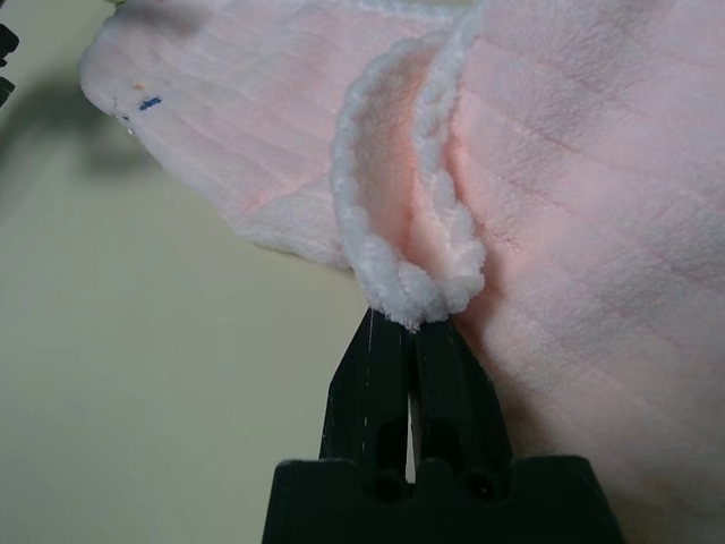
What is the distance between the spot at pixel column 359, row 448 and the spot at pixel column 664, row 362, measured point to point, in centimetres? 7.1 centimetres
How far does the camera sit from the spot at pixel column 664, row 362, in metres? 0.097 metres
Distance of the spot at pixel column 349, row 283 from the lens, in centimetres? 16.3 centimetres
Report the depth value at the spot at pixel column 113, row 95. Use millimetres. 235 millimetres
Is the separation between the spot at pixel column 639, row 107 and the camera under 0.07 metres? no
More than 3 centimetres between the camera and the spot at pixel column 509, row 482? yes
